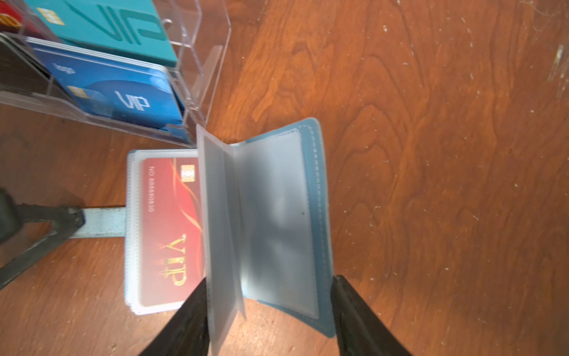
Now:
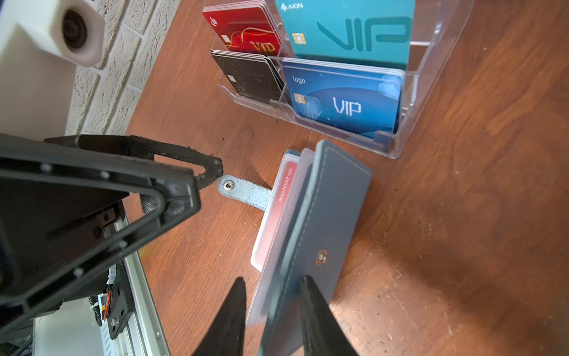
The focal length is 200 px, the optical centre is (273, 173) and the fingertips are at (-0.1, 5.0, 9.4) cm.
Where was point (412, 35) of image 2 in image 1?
[167, 35]
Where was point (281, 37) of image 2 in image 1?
[22, 10]
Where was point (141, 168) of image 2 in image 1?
out of view
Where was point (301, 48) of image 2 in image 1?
[62, 30]
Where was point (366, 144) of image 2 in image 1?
[170, 138]
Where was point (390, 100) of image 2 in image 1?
[166, 94]
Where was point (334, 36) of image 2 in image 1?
[94, 22]
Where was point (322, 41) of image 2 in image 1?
[84, 26]
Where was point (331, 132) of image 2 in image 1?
[134, 130]
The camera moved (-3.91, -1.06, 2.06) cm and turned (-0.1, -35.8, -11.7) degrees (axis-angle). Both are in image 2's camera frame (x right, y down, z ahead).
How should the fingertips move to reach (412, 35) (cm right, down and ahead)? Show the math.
Match in image 1: (167, 35)
Lens distortion: small
With the camera's turn undone = (167, 35) rotated by (0.1, 35.8, 11.7) degrees = (327, 40)
Parallax in x = 327 − 412 = -85 px
Pixels from centre = 327 − 273 = 54 px
Depth = (focal length × move right − pixels from centre × move ahead) / parallax = (200 × (-3.91) − 54 × 2.06) / (-85) = (-782 − 111.24) / (-85) = -893.24 / (-85) = 10.5 cm
Right of the camera ≈ 7.3 cm
Down from the camera ≈ -6.8 cm
Offset = (right, down, depth) − fingertips = (7.3, -6.8, 10.5) − (-0.1, 5.0, 9.4) = (7.4, -11.8, 1.1) cm
Between the fingers? no
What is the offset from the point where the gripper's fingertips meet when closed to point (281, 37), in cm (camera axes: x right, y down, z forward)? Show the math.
Match in image 1: (22, 10)
Lens distortion: small
With the camera's turn undone = (22, 10) rotated by (0.1, 35.8, 11.7) degrees = (238, 42)
Parallax in x = 238 − 281 = -43 px
Pixels from centre = 238 − 273 = -35 px
Depth = (focal length × move right − pixels from centre × move ahead) / parallax = (200 × (-3.91) − (-35) × 2.06) / (-43) = (-782 − (-72.1)) / (-43) = -709.9 / (-43) = 16.5 cm
Right of the camera ≈ 0.7 cm
Down from the camera ≈ -10.5 cm
Offset = (right, down, depth) − fingertips = (0.7, -10.5, 16.5) − (-0.1, 5.0, 9.4) = (0.8, -15.5, 7.1) cm
Between the fingers? no
